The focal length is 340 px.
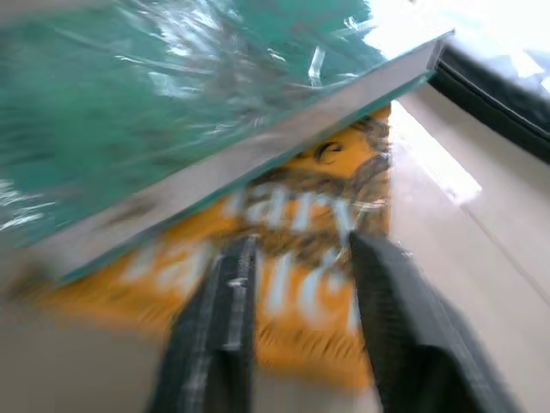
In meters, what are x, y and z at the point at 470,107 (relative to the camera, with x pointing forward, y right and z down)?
(0.233, 0.139, -0.068)

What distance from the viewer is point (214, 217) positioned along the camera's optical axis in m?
0.150

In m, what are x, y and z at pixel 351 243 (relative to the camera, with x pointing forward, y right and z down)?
(0.095, 0.023, 0.011)

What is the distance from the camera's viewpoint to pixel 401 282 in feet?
0.227

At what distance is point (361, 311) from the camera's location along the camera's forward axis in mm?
85

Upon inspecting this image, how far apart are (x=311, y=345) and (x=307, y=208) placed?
59 millimetres

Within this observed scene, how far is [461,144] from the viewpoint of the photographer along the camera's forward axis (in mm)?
223

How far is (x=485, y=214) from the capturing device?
0.192 meters

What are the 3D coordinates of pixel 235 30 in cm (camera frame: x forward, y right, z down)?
(16.9, -1.7, -8.8)

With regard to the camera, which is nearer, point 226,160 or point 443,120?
point 226,160

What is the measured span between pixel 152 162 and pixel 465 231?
16.5 cm

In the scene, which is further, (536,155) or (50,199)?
(536,155)

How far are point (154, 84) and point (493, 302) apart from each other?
18.9cm

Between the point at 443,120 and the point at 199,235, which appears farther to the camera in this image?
the point at 443,120

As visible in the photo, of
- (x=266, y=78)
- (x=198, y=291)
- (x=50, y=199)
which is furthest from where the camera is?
(x=266, y=78)

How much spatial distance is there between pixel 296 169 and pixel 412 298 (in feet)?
0.350

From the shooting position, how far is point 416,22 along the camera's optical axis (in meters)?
0.182

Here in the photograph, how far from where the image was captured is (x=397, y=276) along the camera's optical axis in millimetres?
71

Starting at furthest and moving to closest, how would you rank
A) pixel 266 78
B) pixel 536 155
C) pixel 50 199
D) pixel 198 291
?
pixel 536 155 → pixel 266 78 → pixel 50 199 → pixel 198 291

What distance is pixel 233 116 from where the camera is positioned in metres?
0.139

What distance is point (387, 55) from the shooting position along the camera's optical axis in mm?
165

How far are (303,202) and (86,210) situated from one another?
0.088m

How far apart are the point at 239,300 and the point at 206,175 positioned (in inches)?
3.03
